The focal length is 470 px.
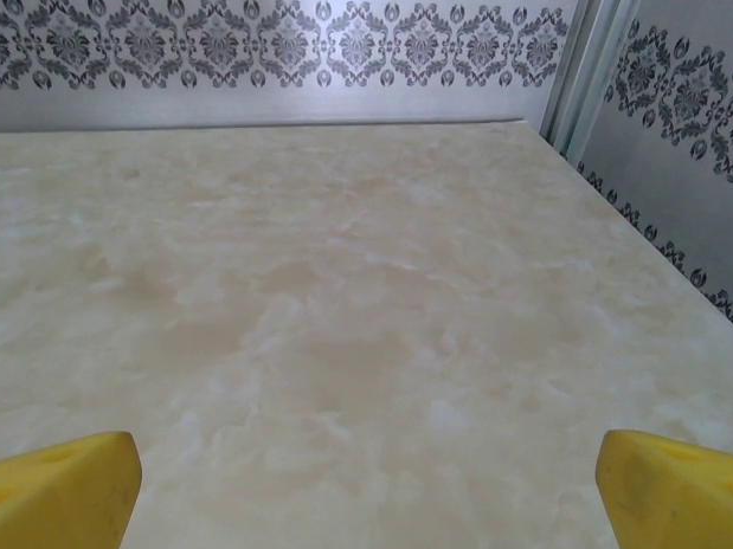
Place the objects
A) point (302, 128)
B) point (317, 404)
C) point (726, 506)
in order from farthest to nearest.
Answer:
point (302, 128) > point (317, 404) > point (726, 506)

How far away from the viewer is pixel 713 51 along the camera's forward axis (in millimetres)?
334

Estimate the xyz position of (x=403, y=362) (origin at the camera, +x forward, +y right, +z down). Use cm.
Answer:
(23.5, 1.8, 4.5)

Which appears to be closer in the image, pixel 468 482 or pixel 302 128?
pixel 468 482

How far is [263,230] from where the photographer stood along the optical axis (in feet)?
1.033

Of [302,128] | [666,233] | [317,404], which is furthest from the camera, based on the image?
[302,128]

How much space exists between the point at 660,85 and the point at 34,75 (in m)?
0.520

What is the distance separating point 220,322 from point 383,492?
0.403ft

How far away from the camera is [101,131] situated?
1.385 ft

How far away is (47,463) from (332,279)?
208 millimetres

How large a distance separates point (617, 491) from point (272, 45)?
0.420 m

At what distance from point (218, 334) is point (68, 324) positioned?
79 mm

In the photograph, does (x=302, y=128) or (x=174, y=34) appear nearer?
(x=174, y=34)

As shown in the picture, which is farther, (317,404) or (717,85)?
(717,85)

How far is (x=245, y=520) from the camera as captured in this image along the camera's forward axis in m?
0.173

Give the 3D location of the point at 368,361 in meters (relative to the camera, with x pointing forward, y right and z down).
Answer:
(0.234, 0.001, 0.044)

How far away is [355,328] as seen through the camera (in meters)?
0.251

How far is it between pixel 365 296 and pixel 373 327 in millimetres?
24

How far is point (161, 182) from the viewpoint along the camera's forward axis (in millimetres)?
354

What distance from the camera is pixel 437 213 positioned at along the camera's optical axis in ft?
1.124

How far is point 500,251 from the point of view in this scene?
0.311 m

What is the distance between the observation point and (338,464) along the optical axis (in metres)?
0.192

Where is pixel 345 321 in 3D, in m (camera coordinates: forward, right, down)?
(0.254, -0.012, 0.026)
